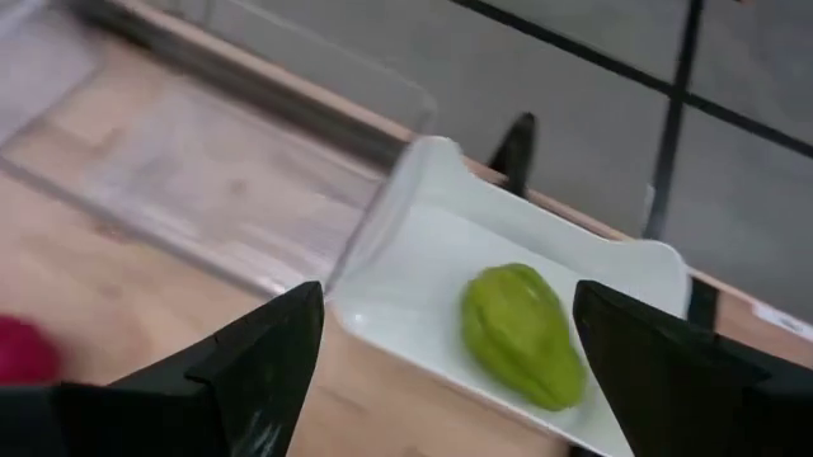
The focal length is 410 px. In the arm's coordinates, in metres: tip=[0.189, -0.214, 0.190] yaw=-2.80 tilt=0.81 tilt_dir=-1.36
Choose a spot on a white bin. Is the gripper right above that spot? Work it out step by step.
White bin: pixel (419, 265)
Going straight down, the gripper lands at: (387, 377)
Gap right in the image ≈ 0.022 m
Gap up in the image ≈ 0.081 m
Image right, in the arm's axes = (cos(yaw), sin(yaw)) = (cos(-2.80), sin(-2.80)) = (-0.942, -0.335)
Image up, in the arm's axes = (-sin(yaw), cos(yaw)) = (0.335, -0.942)
Move = gap right × image right + gap up × image up = 0.022 × (-0.942, -0.335) + 0.081 × (0.335, -0.942) = (0.006, -0.084) m
Target = tip + move = (0.189, -0.214) + (0.006, -0.084) = (0.195, -0.298) m
Length of the move = √(0.006² + (-0.084)²) = 0.084 m
Lined up (within 0.02 m)? 0.084 ≥ 0.02, so no
